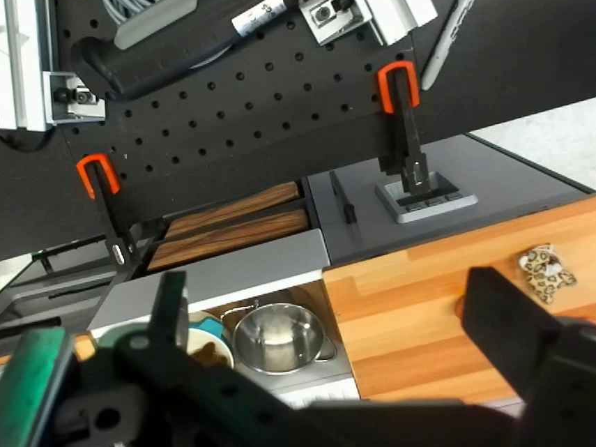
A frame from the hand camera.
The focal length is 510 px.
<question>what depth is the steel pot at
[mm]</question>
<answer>764 mm</answer>
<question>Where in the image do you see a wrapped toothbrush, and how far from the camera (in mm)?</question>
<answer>Not in view</answer>
